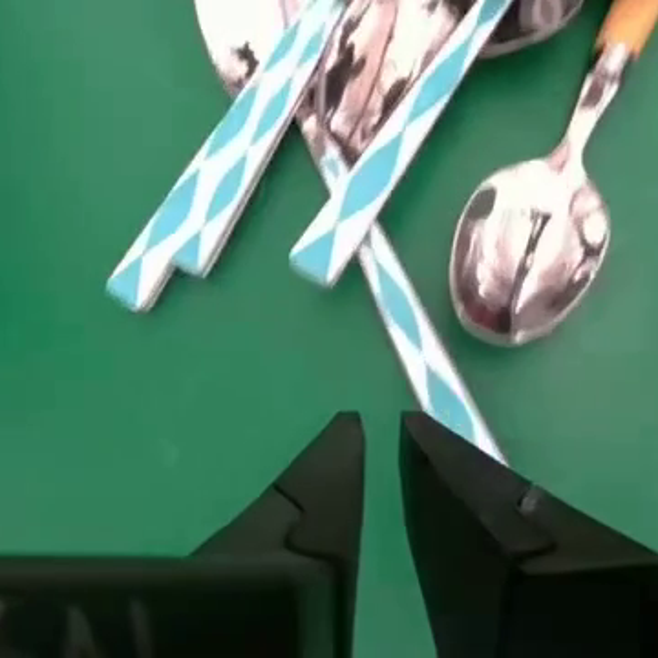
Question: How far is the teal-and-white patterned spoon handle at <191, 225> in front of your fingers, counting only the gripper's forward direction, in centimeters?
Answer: 9.7 centimeters

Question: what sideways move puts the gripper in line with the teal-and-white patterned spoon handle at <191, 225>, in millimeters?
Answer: Left by 54 millimeters

